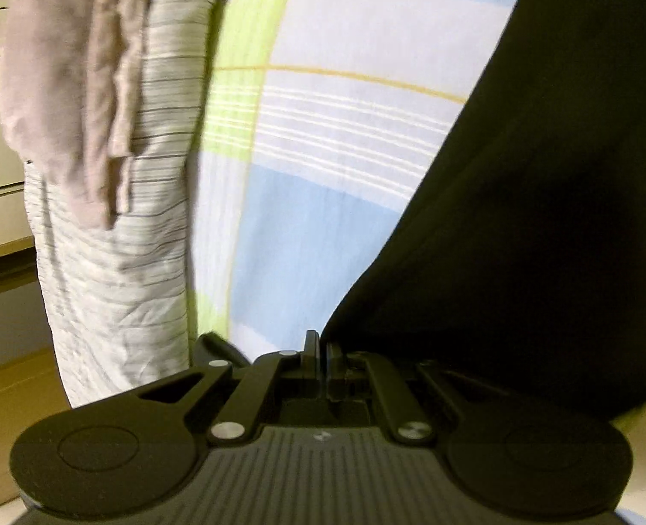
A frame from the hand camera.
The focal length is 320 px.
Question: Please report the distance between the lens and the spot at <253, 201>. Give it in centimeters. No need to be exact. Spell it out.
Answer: twenty-four centimetres

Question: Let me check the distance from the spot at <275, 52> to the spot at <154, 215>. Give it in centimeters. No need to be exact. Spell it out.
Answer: seventeen centimetres

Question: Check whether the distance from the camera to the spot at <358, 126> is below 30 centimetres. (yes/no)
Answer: yes

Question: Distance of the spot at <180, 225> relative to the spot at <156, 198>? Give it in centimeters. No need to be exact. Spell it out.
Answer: four centimetres

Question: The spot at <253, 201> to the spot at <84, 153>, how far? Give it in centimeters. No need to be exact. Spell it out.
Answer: sixteen centimetres

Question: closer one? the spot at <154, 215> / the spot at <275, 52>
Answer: the spot at <275, 52>

